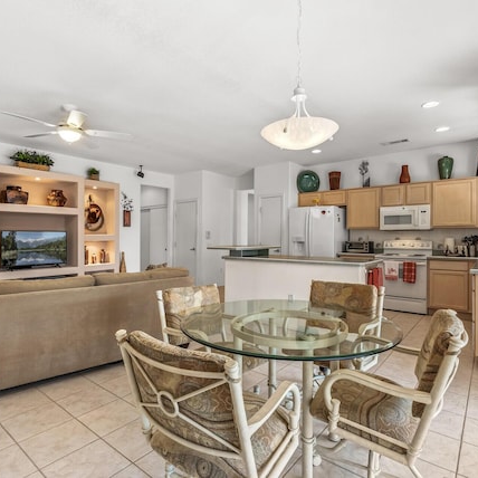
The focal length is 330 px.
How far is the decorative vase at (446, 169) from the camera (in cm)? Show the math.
Edges: (445, 155), (445, 179)
Actual span ≈ 36.7 cm
Apparent span = 179 − 155 = 24 px
Depth = focal length × actual span / apparent span = 330 × 36.7 / 24 = 504.6 cm
